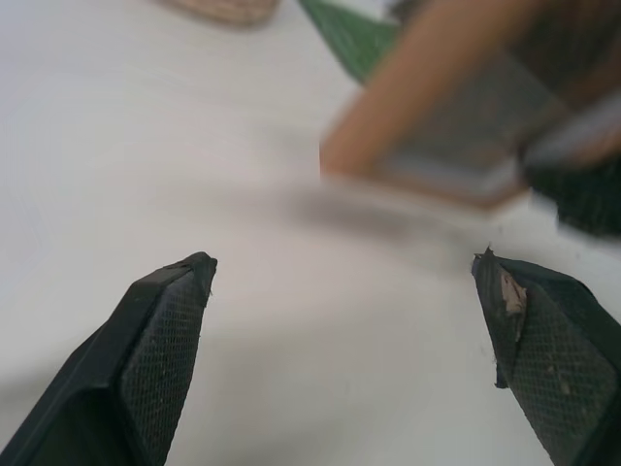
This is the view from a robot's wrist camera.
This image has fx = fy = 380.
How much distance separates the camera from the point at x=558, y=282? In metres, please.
The depth is 0.074 m.
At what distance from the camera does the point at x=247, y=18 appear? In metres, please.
The camera is 0.321 m from the point at x=247, y=18.
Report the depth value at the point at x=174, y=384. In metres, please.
Roughly 0.076 m from the viewpoint.
